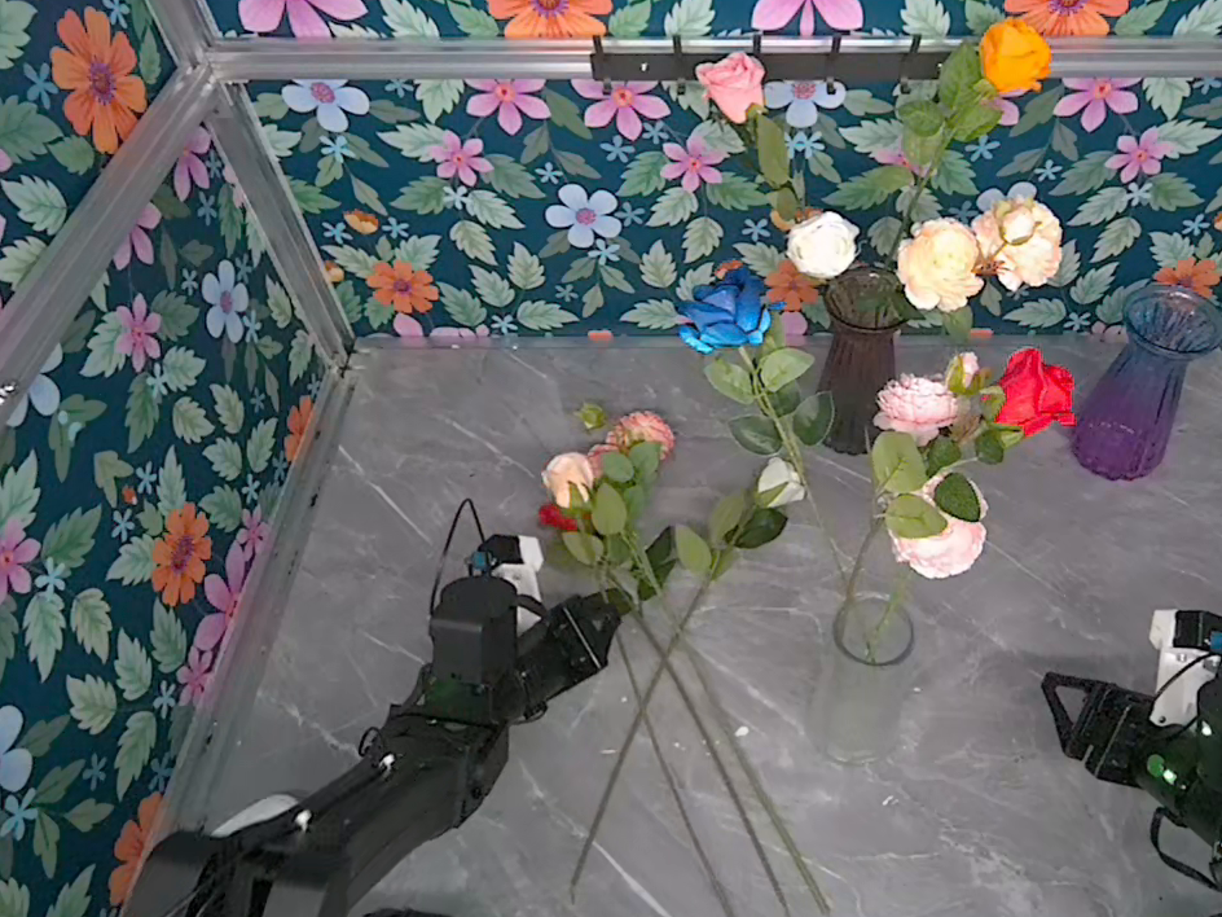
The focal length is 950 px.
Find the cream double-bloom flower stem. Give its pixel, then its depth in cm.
(944, 262), 77.6 cm
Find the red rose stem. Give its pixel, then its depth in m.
(1036, 394), 0.595 m
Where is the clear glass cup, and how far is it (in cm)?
(871, 644), 79.2 cm
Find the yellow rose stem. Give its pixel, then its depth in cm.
(1014, 55), 86.1 cm
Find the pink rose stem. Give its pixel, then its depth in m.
(733, 83), 0.845 m
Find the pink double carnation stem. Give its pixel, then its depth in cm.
(933, 516), 64.0 cm
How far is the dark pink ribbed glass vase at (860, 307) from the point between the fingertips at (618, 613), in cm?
37.6
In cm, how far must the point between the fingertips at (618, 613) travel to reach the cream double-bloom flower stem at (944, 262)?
43.7
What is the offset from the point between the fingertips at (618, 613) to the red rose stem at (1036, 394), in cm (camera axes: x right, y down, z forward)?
30.2, -19.5, -30.2
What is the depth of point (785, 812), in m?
0.859
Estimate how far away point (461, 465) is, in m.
1.098
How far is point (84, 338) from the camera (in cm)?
81.7
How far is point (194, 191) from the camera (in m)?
0.970
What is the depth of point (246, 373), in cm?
107.4
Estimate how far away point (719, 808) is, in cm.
85.8
